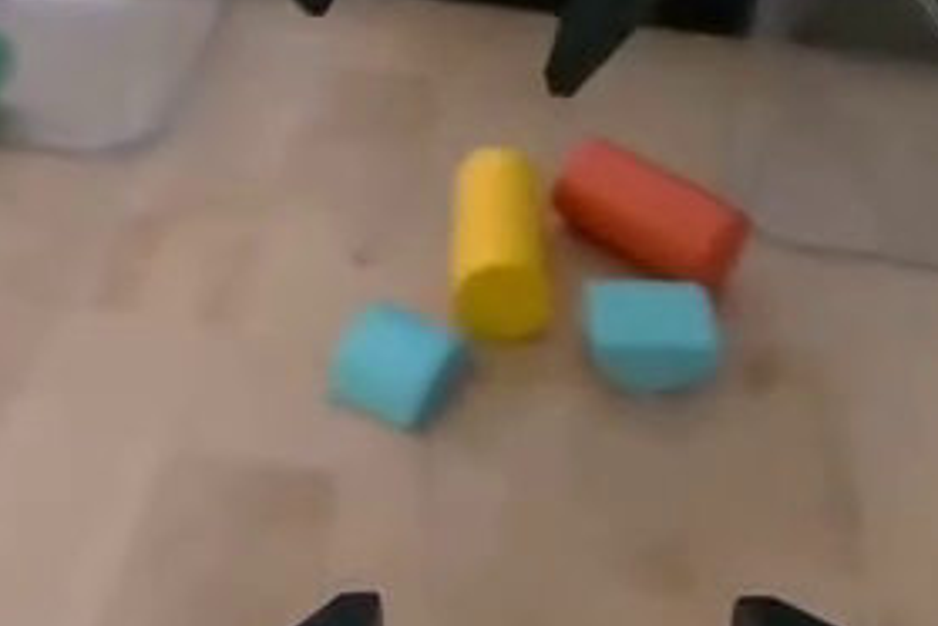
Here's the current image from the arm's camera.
The small blue block at (x=398, y=355) appears at a camera distance of twelve inches.
